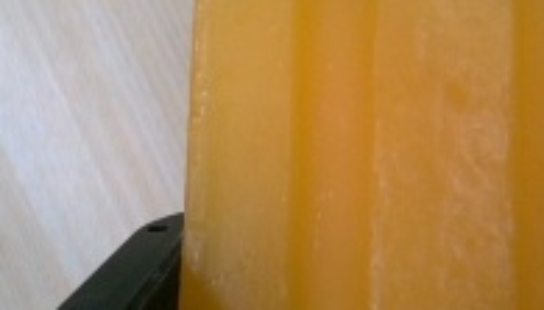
Operator: Please give distance of the spot at column 336, row 115 from the spot at column 361, row 12. Use cm. Digits only.
Robot: 1.4
Operator: 3.4 cm — is the orange block at column 436, row 244 closer than that to the camera? If it isn't there, say "not visible".
Robot: no
Operator: What's the depth to the spot at column 447, row 62 (cm)? Digits only.
Robot: 7.4
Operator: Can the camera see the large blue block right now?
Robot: no
